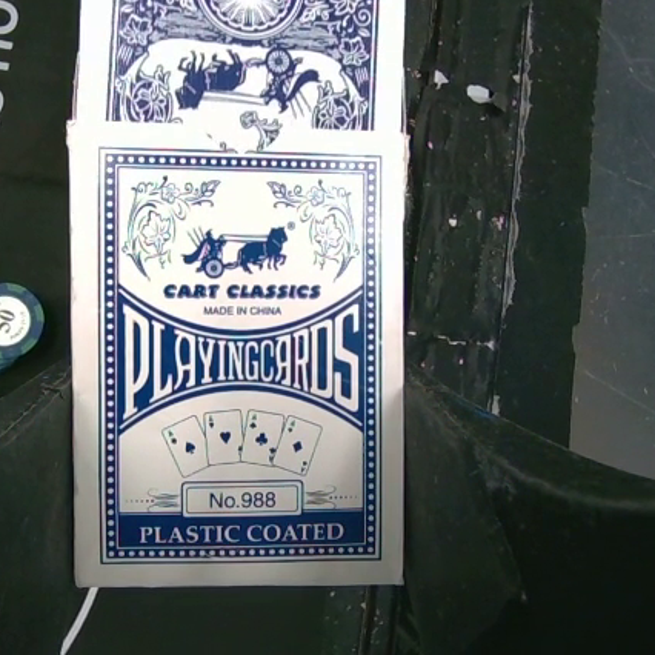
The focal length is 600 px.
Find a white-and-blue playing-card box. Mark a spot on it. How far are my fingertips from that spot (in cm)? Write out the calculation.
Where the fingertips would meet: pixel (240, 364), depth ≈ 14.9 cm
White-and-blue playing-card box: pixel (237, 279), depth ≈ 11.4 cm
Forward = object depth − fingertip depth = 11.4 − 14.9 = -3.5 cm
Right of the fingertips ≈ 0.0 cm
Down from the fingertips ≈ -2.0 cm
Straight-line distance = √(forward² + right² + down²) = √((-3.5)² + 0.0² + (-2.0)²) = 4.0 cm
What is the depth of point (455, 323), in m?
0.39
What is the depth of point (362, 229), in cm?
11.6
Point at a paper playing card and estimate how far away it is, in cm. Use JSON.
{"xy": [223, 425], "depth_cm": 11.2}
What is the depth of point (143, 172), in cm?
11.3
